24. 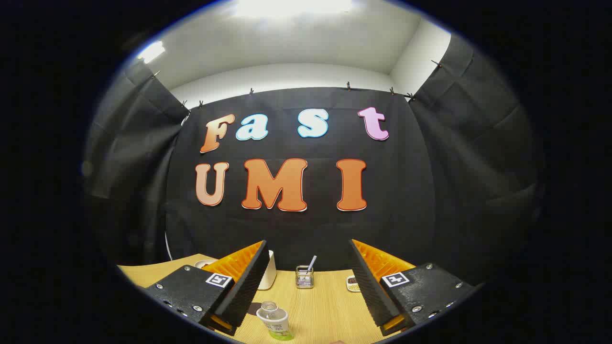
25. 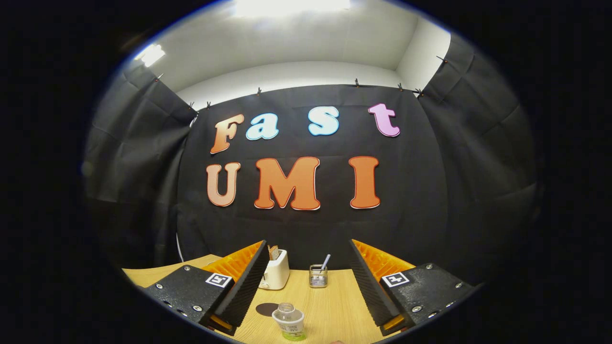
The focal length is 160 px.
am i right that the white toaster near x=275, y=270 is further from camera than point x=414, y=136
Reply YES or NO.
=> NO
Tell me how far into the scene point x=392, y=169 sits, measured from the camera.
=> 70 centimeters
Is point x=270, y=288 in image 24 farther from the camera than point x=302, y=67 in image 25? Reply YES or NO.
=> NO
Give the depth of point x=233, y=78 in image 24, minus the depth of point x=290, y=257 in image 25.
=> 80 centimeters
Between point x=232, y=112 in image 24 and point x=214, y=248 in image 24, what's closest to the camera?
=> point x=214, y=248 in image 24
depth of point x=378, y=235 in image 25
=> 64 centimeters
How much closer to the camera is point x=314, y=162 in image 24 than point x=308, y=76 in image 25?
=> 69 centimeters
